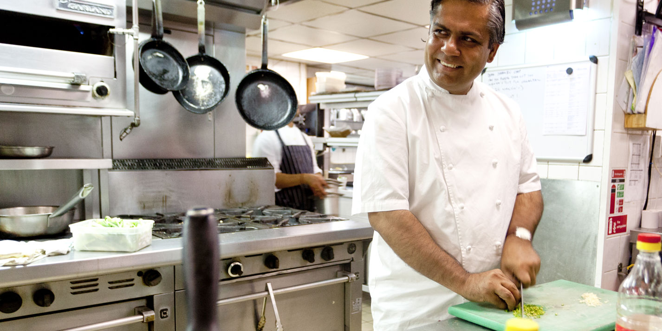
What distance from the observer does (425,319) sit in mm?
1341

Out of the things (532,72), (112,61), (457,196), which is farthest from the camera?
(532,72)

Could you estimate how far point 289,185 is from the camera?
3539mm

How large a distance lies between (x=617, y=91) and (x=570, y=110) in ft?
0.76

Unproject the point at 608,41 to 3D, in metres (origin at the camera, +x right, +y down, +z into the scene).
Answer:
(1.41, -0.63, 2.34)

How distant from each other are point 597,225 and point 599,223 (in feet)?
0.06

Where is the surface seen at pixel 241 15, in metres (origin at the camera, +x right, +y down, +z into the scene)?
(-0.55, -0.93, 2.85)

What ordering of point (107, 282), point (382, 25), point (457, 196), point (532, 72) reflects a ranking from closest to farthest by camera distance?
point (457, 196), point (107, 282), point (532, 72), point (382, 25)

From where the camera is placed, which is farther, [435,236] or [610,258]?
[610,258]

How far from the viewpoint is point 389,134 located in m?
1.28

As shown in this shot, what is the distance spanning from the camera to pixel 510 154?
1.44 meters

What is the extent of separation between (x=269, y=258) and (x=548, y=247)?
161 centimetres

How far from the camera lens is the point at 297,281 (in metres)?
2.17

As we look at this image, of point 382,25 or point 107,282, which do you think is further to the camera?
point 382,25

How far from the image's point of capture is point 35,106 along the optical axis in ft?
6.63

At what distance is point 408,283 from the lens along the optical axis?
4.47 ft

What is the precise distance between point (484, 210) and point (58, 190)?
84.6 inches

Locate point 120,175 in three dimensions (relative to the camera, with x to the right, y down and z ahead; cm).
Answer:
(-113, 5, 247)

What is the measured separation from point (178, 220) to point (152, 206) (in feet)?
1.01

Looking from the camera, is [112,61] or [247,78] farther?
[247,78]

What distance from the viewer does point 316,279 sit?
2.24 meters

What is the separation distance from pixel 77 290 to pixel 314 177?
2067mm

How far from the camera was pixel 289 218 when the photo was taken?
249 cm
